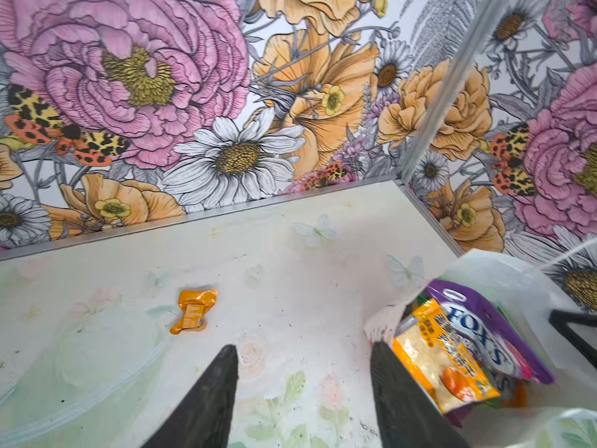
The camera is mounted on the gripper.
jaw tip to the purple pouch at (498, 347) distance = 287 millimetres
lateral correction for the orange biscuit packet at (433, 353) = right
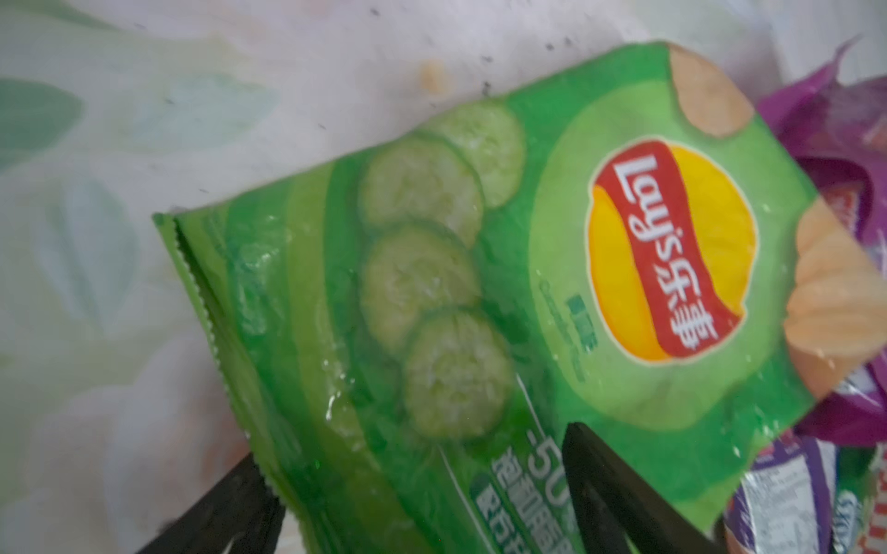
jaw tip to the green chip bag at (528, 270) distance = 57 millimetres
lateral correction for the purple pouch at (777, 514) = right
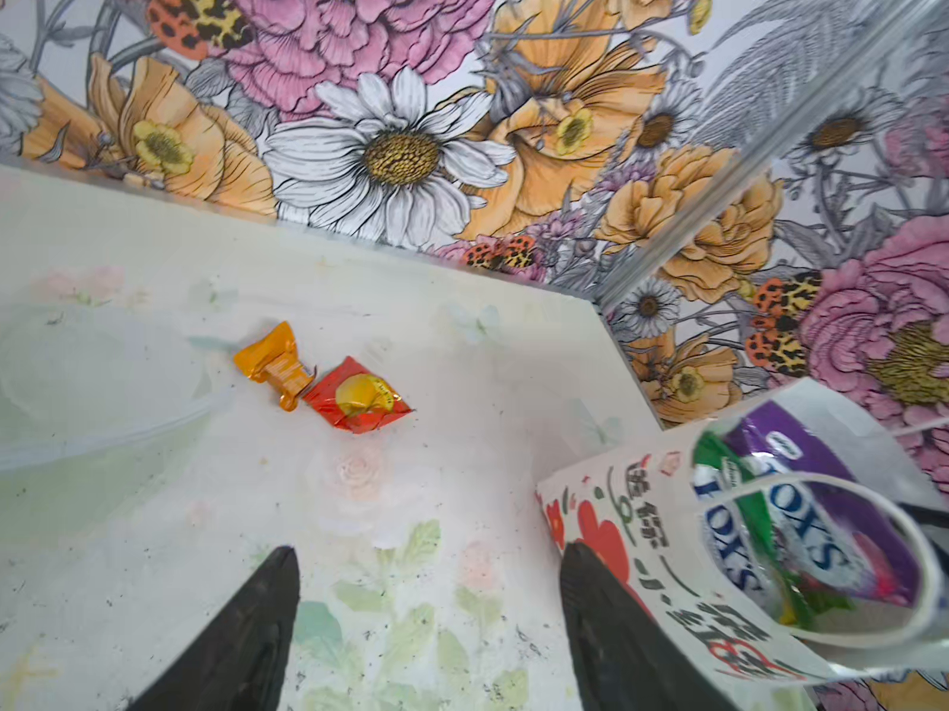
jaw tip to the red-yellow packet at (354, 398) distance = 328 millimetres
